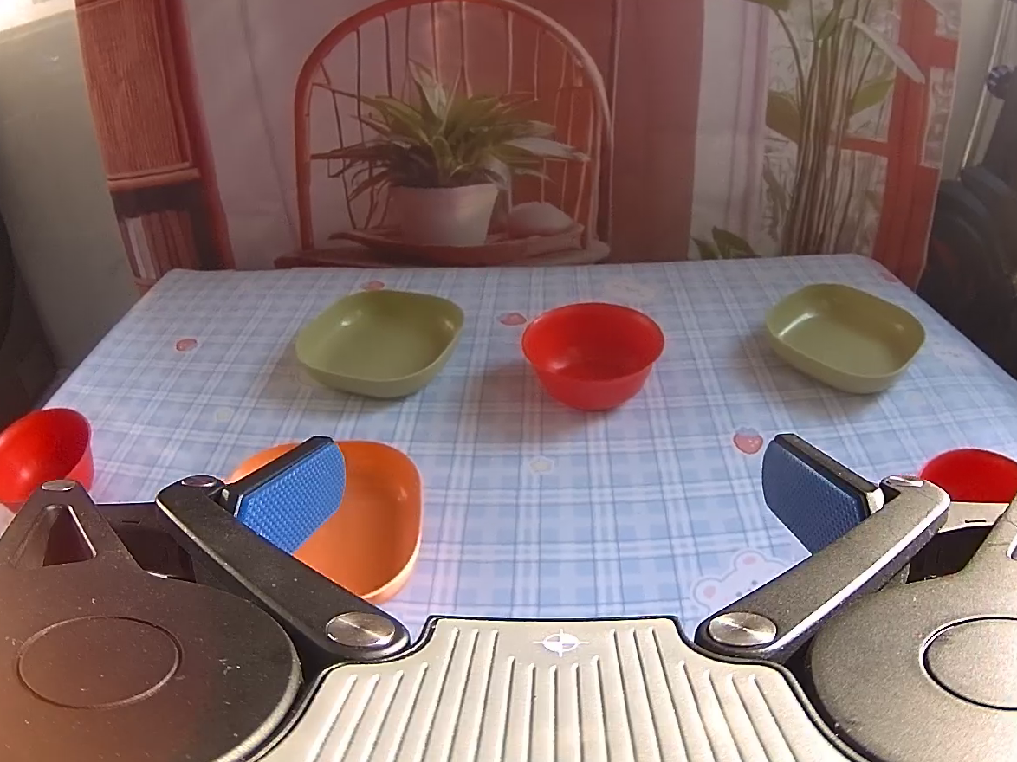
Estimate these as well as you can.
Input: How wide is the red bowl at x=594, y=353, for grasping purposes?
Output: approximately 11.2cm
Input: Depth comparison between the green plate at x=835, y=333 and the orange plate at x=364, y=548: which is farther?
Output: the green plate
